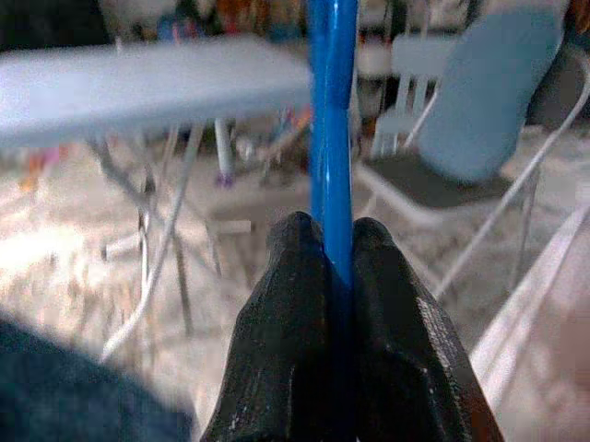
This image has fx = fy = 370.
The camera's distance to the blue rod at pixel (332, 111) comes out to 9.7 cm.
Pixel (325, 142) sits 9.3 cm from the camera.
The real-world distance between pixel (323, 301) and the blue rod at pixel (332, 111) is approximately 5.4 cm.
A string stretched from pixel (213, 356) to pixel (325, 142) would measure 95.8 cm.
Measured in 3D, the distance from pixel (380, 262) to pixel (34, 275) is 147.9 cm.
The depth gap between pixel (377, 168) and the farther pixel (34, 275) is 23.7 cm.
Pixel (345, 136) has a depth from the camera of 9.4 cm.
